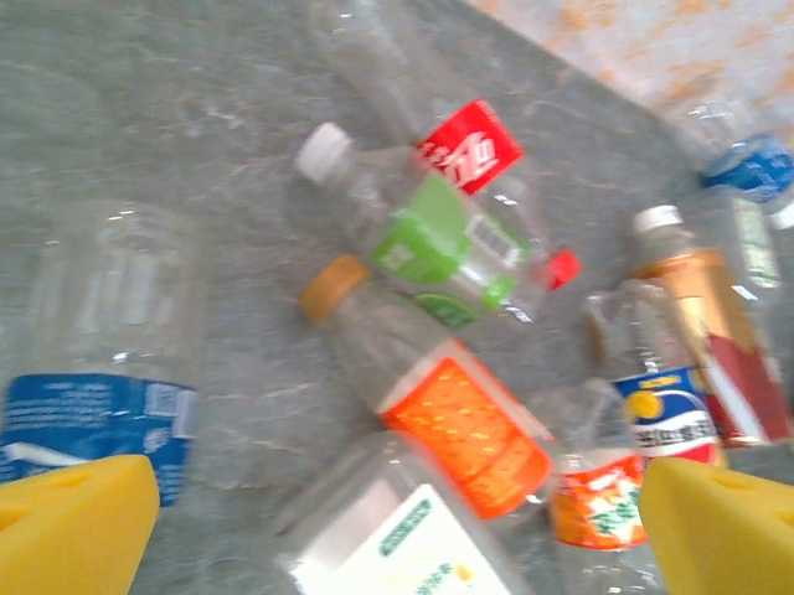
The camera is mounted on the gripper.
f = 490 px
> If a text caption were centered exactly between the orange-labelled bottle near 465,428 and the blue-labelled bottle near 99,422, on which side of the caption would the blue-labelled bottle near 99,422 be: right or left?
left
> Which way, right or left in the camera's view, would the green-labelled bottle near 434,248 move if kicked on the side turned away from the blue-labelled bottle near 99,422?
left
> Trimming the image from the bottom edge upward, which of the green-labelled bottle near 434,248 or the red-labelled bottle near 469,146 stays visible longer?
the red-labelled bottle
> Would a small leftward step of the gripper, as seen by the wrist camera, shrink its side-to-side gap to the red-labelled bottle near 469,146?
no
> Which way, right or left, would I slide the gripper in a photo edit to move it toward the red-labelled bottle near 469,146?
right
